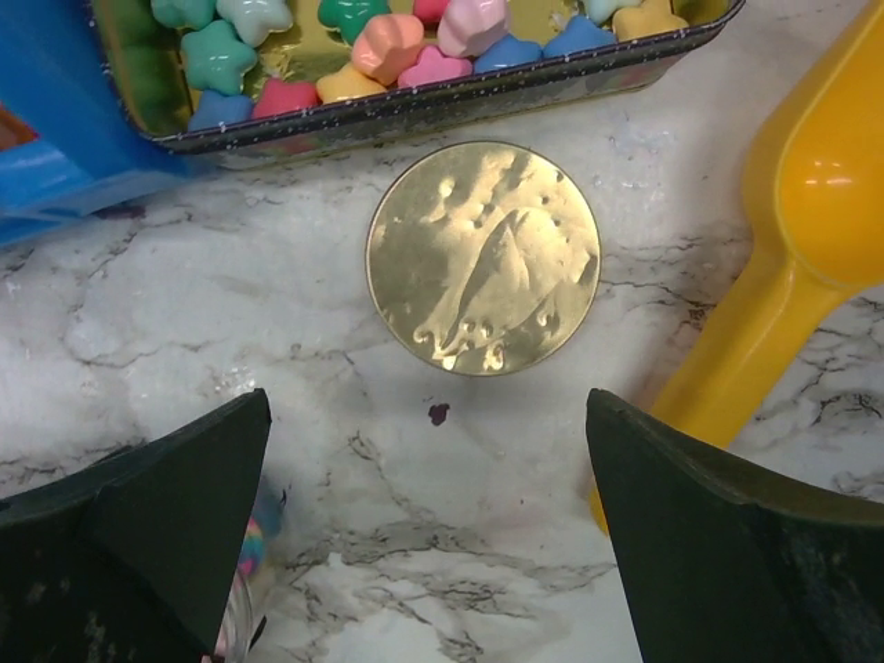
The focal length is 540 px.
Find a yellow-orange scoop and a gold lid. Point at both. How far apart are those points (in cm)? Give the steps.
Yellow-orange scoop: at (815, 162), depth ≈ 17.8 cm
Gold lid: at (484, 256), depth ≈ 19.1 cm
Difference across the image ≈ 11.3 cm
Depth difference = 19.1 - 17.8 = 1.3 cm
Distance = sqrt(difference across the image^2 + depth difference^2) = sqrt(11.3^2 + 1.3^2) = 11.4 cm
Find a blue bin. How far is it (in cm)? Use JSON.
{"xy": [87, 165], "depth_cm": 14.1}
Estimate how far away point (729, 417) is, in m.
0.17
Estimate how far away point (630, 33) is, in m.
0.17
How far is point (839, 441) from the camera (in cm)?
20.9
